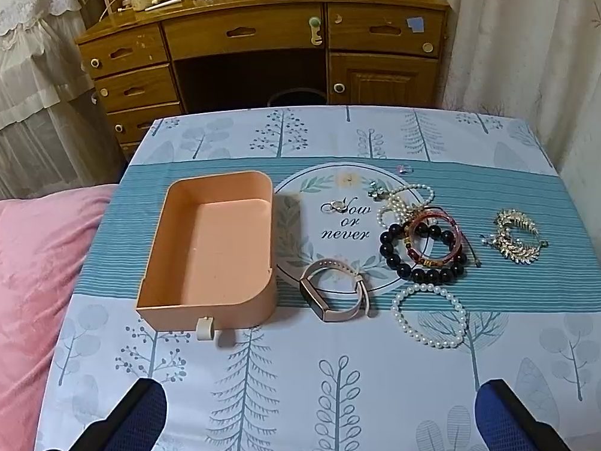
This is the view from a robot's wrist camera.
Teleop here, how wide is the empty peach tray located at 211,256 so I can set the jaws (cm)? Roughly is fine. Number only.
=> 14
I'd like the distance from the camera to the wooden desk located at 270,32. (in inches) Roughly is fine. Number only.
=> 35
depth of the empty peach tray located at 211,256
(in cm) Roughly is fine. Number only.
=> 40
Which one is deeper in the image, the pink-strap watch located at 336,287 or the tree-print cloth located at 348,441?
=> pink-strap watch
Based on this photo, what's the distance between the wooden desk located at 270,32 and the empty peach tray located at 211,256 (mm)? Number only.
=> 842
